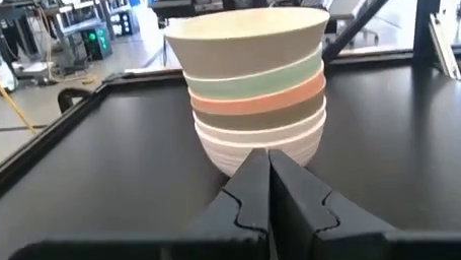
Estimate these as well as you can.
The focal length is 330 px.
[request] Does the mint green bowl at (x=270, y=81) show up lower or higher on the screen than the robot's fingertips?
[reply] Higher.
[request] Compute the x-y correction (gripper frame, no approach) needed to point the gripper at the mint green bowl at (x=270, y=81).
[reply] 0.7 inches to the right; 1.0 inches down.
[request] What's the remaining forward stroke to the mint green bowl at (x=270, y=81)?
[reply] 7.7 inches.
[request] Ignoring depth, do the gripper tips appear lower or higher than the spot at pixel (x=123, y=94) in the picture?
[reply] Lower.
